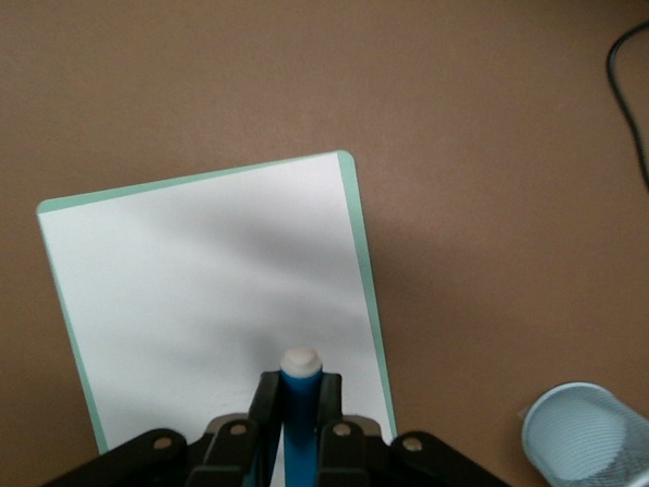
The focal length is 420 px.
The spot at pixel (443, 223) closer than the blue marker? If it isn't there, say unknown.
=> Nope
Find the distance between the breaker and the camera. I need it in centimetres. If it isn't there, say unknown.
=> unknown
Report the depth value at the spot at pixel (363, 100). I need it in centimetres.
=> 29.0 centimetres
